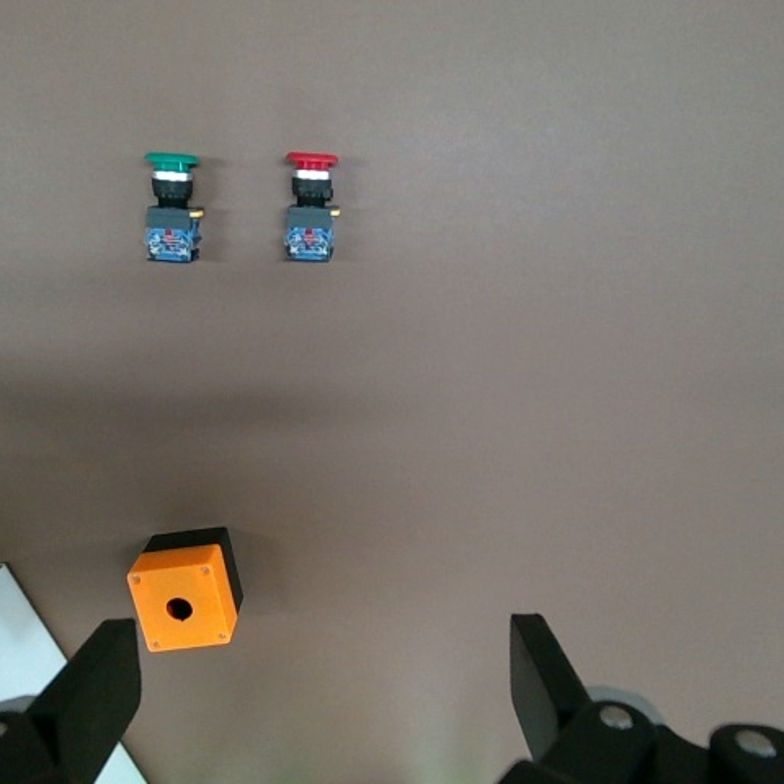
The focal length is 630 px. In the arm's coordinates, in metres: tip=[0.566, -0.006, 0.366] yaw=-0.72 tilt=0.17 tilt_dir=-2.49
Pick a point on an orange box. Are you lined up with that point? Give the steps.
Orange box: pixel (187, 592)
Spot straight below the gripper: (363, 343)
Offset right in the image: about -0.146 m
Offset up in the image: about -0.196 m
Image right, in the arm's axes = (cos(yaw), sin(yaw)) = (cos(-0.72), sin(-0.72)) = (0.752, -0.659)
Image up, in the arm's axes = (-sin(yaw), cos(yaw)) = (0.659, 0.752)
Move = offset right * image right + offset up * image up = -0.146 * (0.752, -0.659) + (-0.196) * (0.659, 0.752) = (-0.239, -0.051) m
New position = tip + move = (0.566, -0.006) + (-0.239, -0.051) = (0.327, -0.057) m
Distance to move = sqrt((-0.239)^2 + (-0.051)^2) = 0.244 m
Lined up (within 0.02 m)? 0.244 >= 0.02, so no
